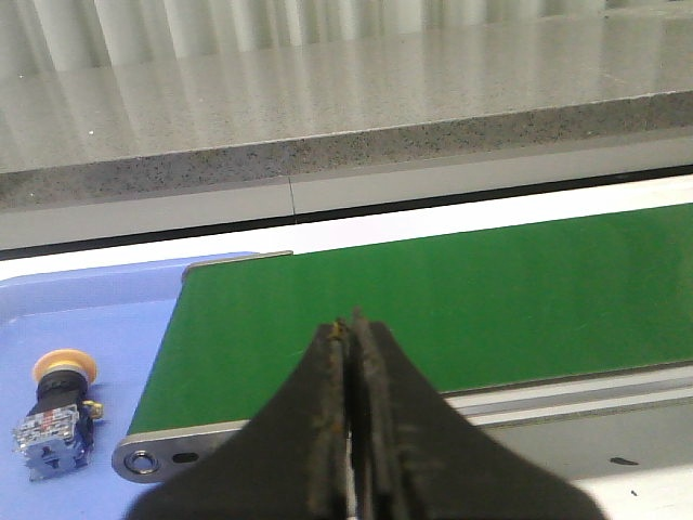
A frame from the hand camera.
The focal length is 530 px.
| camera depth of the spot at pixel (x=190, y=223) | 562 mm |
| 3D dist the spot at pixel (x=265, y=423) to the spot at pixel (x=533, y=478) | 36 mm |
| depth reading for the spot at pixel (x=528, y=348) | 271 mm |
